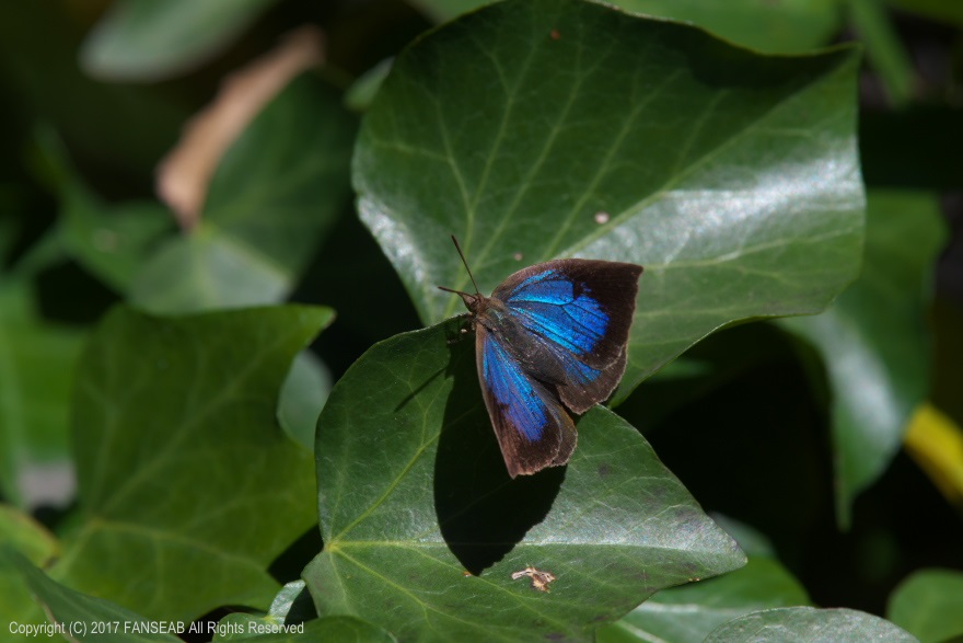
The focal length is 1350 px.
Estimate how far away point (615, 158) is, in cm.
18.3
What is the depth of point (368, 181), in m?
0.18
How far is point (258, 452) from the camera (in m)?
0.18
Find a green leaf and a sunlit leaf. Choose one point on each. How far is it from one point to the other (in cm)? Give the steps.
Green leaf: pixel (879, 339), depth ≈ 21.8 cm
Sunlit leaf: pixel (187, 460), depth ≈ 19.0 cm
Difference in the image plane ≈ 10.7 cm
Depth difference = 21.8 - 19.0 = 2.8 cm
Distance = √(difference in the image plane² + depth difference²) = √(10.7² + 2.8²) = 11.1 cm
